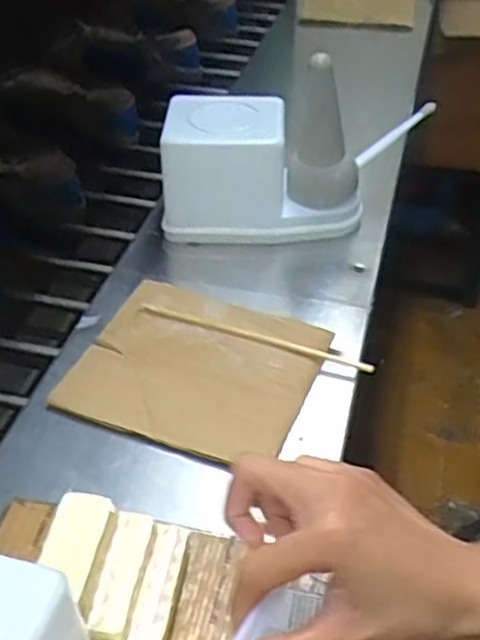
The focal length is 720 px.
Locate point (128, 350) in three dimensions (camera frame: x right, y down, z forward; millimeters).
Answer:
(-89, 25, 578)

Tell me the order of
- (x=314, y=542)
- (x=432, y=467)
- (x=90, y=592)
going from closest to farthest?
(x=314, y=542), (x=90, y=592), (x=432, y=467)

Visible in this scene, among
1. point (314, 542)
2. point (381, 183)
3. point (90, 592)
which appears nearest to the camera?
point (314, 542)

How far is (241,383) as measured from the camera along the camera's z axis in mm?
552

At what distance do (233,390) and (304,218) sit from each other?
22.7 centimetres

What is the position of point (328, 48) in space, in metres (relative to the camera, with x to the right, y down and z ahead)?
(0.149, -0.452, 1.257)

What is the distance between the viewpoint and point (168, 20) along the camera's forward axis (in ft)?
3.997

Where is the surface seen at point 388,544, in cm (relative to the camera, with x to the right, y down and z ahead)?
(6.6, 10.0, 31.6)

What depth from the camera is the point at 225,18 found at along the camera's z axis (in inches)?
48.18

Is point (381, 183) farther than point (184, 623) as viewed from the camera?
Yes

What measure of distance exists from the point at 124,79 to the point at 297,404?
71.7 centimetres

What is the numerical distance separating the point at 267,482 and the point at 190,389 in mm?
211

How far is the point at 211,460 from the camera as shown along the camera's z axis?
1.639 ft

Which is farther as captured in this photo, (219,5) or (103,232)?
(219,5)

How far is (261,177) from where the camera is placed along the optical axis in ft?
2.179

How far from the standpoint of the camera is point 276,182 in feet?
2.192

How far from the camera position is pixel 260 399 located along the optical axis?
1.770 ft

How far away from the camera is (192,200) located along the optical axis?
688mm

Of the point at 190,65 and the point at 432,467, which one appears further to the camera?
the point at 432,467

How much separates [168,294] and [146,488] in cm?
19.9

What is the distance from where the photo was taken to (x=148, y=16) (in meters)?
1.213

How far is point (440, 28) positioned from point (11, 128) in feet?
2.738

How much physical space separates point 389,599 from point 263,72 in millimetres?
1054
